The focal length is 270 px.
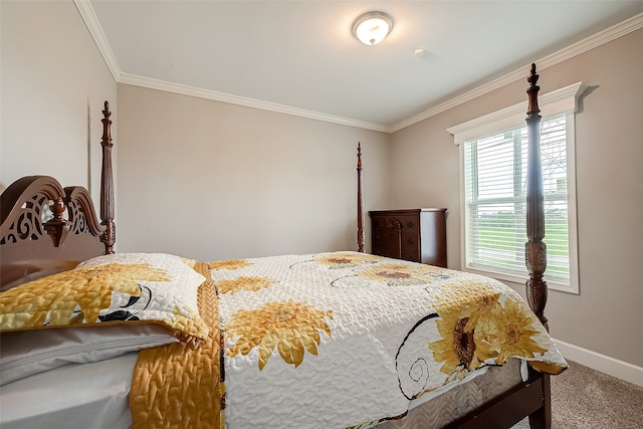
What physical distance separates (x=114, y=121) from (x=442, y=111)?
3366mm

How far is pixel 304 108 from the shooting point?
3242mm

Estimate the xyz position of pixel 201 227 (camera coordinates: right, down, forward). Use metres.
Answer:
(-1.23, 0.13, 2.76)

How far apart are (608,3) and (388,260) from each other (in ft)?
6.95

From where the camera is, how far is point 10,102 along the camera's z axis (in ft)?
3.51

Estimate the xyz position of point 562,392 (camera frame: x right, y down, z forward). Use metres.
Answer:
(1.53, 1.13, 1.71)

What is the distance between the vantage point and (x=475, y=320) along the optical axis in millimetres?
1110

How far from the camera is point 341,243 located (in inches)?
140

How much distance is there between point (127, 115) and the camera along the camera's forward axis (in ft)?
8.11

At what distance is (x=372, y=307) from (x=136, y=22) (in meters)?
2.34

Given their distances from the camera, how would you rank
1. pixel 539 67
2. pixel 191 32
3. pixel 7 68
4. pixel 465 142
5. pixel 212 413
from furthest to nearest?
pixel 465 142 → pixel 539 67 → pixel 191 32 → pixel 7 68 → pixel 212 413

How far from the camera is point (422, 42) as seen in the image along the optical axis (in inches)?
80.7

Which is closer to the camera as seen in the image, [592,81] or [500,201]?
[592,81]

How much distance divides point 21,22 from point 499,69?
10.4 ft

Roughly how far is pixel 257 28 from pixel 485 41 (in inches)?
66.8

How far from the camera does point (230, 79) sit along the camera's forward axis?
8.41 ft

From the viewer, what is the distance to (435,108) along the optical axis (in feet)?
10.5

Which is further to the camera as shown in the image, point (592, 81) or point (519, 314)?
point (592, 81)

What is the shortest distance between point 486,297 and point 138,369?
1263mm

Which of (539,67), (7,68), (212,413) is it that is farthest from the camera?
(539,67)

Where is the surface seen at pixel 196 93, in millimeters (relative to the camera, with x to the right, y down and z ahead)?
(-1266, -1221, 2725)

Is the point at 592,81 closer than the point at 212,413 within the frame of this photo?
No

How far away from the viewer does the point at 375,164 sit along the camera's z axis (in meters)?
3.83
